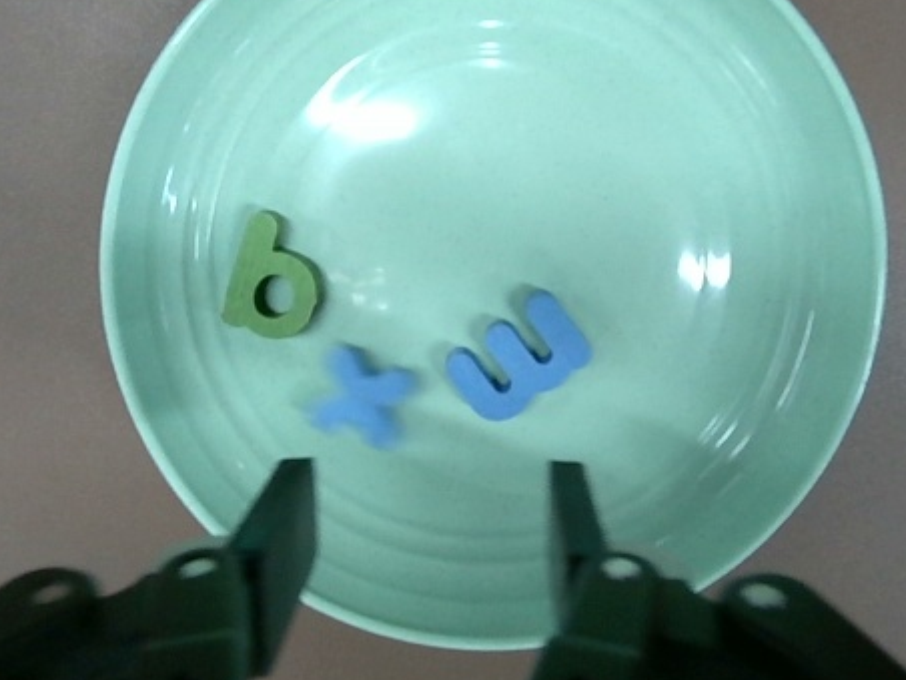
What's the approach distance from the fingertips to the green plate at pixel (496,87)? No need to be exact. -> Roughly 6cm
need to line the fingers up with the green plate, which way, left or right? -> Right
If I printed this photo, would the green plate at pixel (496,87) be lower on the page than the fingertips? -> No
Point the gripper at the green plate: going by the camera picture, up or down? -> Up
